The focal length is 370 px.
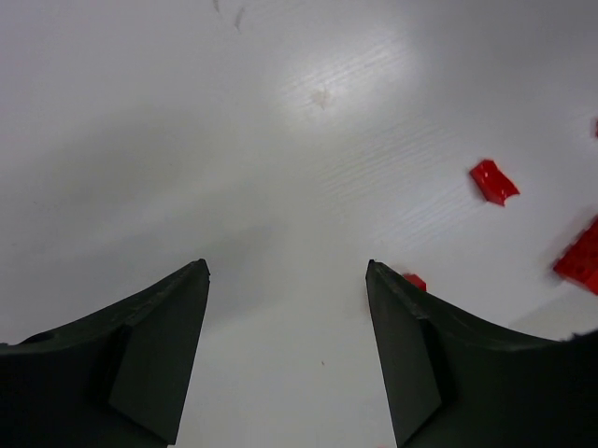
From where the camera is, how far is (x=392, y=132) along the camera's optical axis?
10.23 inches

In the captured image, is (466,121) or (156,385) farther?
(466,121)

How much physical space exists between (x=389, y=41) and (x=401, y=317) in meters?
0.208

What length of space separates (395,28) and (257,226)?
0.536 ft

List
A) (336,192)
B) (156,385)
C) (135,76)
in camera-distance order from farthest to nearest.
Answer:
(336,192) → (135,76) → (156,385)

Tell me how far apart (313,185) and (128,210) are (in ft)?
0.416

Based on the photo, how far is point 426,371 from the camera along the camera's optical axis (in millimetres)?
81

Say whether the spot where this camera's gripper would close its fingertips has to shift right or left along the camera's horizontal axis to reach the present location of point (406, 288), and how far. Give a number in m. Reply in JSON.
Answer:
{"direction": "right", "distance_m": 0.038}

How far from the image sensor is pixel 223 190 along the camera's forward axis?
0.251 meters

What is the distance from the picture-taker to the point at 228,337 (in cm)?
28.0

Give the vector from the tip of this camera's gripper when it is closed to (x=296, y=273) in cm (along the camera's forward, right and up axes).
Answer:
(12.7, 0.2, -1.8)

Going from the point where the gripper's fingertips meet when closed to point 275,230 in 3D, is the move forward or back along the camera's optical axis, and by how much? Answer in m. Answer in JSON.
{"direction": "forward", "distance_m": 0.115}

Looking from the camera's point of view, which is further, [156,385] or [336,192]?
[336,192]

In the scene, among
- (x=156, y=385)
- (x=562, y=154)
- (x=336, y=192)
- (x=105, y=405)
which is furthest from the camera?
(x=562, y=154)

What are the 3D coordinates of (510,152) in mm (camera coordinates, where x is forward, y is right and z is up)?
(279, 160, 55)

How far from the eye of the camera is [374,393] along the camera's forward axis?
31.8 centimetres

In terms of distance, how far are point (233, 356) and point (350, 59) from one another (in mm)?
234

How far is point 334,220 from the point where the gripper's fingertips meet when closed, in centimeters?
12.6

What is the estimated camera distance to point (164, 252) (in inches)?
10.05

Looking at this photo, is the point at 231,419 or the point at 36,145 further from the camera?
the point at 231,419

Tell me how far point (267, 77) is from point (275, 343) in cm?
19.7

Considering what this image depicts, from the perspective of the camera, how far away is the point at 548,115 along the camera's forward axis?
0.906 feet

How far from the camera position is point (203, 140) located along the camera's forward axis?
24.0cm

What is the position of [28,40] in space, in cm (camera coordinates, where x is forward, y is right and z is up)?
(21.1, -15.9, 10.7)

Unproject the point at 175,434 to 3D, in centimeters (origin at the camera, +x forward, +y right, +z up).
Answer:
(11.5, -4.0, -6.7)

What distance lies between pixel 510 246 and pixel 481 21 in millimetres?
174

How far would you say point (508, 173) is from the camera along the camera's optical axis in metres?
0.283
